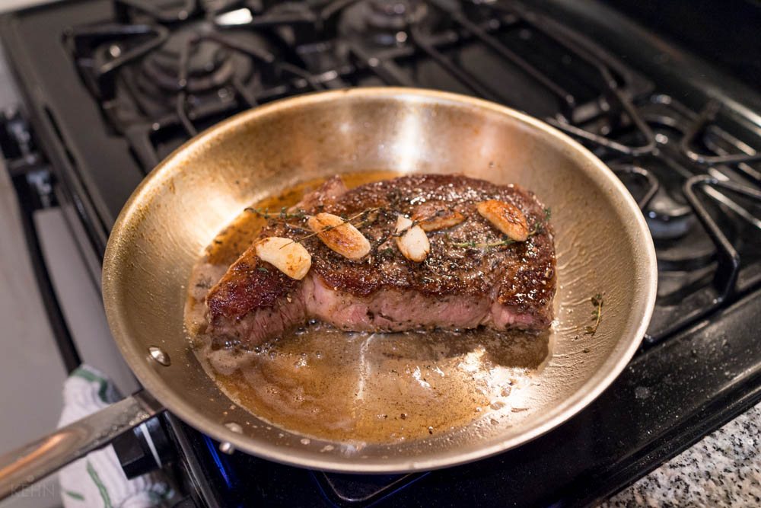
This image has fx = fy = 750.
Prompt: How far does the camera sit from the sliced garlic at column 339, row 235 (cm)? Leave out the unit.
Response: 40.5

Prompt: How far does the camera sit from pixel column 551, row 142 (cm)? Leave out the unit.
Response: 45.7

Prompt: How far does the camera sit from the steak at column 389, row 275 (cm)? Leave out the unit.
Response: 40.3

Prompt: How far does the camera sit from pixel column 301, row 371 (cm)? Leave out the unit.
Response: 39.5

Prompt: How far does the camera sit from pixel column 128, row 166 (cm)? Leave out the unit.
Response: 48.7

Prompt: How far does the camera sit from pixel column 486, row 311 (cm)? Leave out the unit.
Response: 41.0

